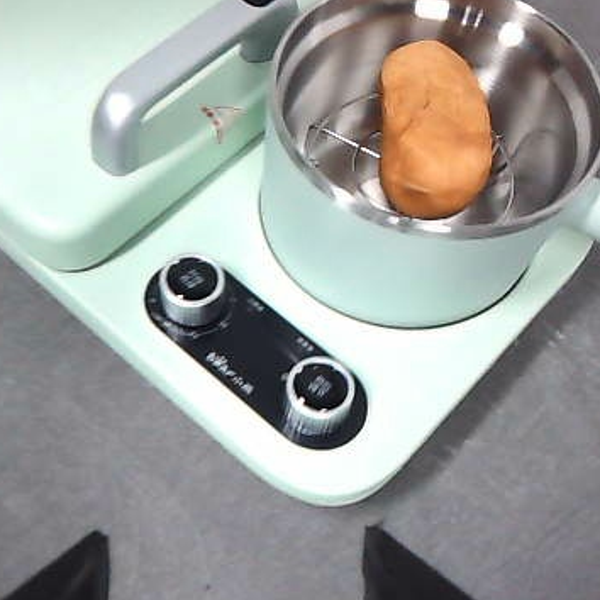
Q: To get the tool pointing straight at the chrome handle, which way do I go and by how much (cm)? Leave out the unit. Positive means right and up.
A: [-3.1, +7.3]
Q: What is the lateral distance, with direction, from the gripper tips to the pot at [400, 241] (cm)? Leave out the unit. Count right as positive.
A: +7.3
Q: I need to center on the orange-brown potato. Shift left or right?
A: right
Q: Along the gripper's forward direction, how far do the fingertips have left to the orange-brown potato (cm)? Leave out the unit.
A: 25.8
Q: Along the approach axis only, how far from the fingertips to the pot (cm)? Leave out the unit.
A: 22.8
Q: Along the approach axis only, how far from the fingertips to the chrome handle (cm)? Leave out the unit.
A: 29.5
